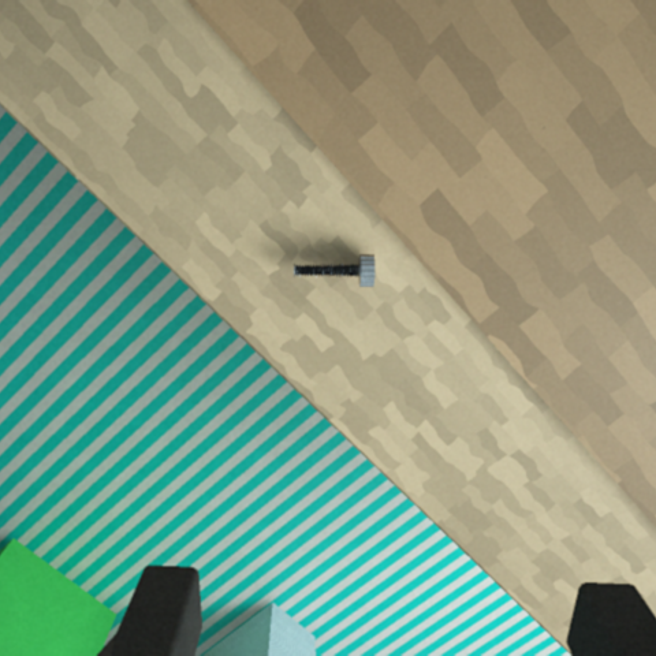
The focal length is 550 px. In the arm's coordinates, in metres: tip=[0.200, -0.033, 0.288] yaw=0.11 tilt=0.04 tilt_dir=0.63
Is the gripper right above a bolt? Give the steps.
Bolt: at (343, 269)
Where the gripper would land: (331, 272)
Offset right in the image ≈ 0.006 m
Offset up in the image ≈ 0.004 m
Image right, in the arm's axes = (cos(yaw), sin(yaw)) = (cos(0.11), sin(0.11)) = (0.994, 0.110)
Image up, in the arm's axes = (-sin(yaw), cos(yaw)) = (-0.110, 0.994)
Move = offset right × image right + offset up × image up = 0.006 × (0.994, 0.110) + 0.004 × (-0.110, 0.994) = (0.006, 0.005) m
Goal = tip + move = (0.200, -0.033) + (0.006, 0.005) = (0.206, -0.028) m
Distance to move = √(0.006² + 0.005²) = 0.008 m
Lined up (within 0.02 m)? 0.008 < 0.02, so yes
